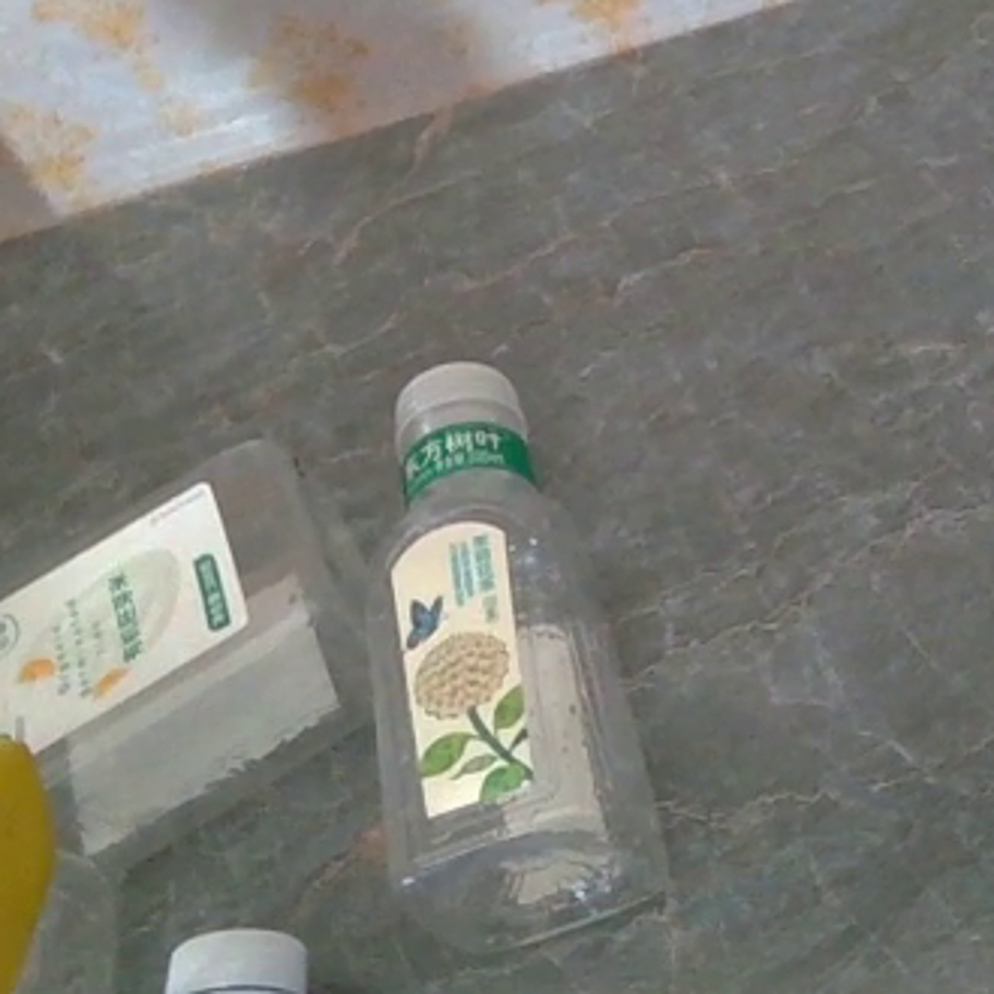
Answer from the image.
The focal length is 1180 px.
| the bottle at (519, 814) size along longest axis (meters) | 0.163 |
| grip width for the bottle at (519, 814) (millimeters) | 60 |
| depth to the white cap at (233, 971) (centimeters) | 26.8 |
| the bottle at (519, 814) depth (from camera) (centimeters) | 25.8 |
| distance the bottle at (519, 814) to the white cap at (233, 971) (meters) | 0.079 |
